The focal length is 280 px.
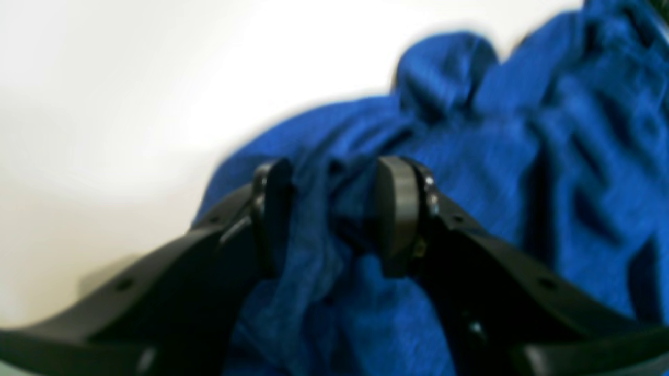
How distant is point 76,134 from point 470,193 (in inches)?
6.65

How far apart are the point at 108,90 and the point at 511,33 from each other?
0.222 m

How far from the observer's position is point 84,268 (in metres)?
0.111

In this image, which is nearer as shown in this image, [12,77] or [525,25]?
[12,77]

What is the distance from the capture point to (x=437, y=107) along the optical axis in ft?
0.456

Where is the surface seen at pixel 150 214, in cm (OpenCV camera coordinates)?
(-7.9, 1.0, 11.8)

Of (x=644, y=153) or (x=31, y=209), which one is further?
(x=644, y=153)

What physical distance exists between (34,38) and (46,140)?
44 mm

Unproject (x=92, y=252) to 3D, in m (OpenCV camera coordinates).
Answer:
(-0.099, 0.025, 0.112)

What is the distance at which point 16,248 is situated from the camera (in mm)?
106

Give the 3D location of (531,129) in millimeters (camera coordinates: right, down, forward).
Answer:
(100, -32, 147)

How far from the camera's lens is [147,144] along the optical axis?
121mm

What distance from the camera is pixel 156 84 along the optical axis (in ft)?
0.410

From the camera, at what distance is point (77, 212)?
112mm

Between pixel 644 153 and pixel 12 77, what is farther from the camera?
pixel 644 153

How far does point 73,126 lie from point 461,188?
0.166 meters

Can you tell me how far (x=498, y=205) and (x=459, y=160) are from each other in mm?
27

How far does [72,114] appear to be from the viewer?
0.116 metres

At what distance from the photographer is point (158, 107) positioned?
0.124 meters

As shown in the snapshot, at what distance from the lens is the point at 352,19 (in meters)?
0.151
